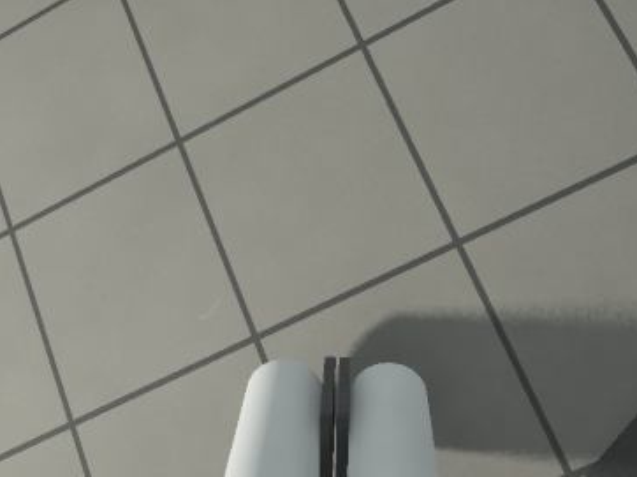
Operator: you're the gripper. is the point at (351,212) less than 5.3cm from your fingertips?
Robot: Yes.
